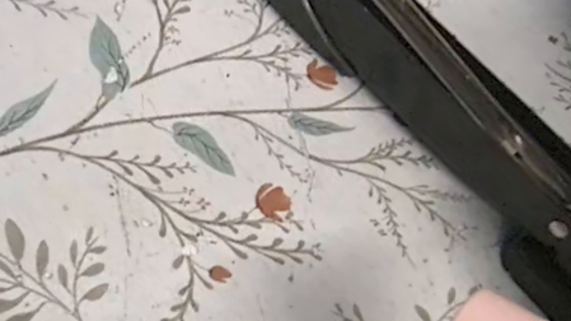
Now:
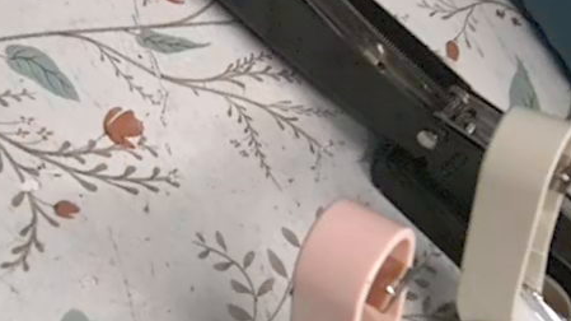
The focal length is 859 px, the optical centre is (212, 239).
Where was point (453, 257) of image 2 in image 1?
out of view
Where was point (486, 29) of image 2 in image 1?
out of view
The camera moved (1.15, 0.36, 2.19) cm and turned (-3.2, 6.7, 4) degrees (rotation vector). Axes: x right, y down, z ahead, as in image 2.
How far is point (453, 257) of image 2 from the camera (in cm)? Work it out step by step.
Same point in image 1: out of view, so can't triangulate
Depth by eye: about 26.0 cm
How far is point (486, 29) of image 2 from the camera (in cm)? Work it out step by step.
Same point in image 1: out of view, so can't triangulate
Depth by eye: about 31.3 cm
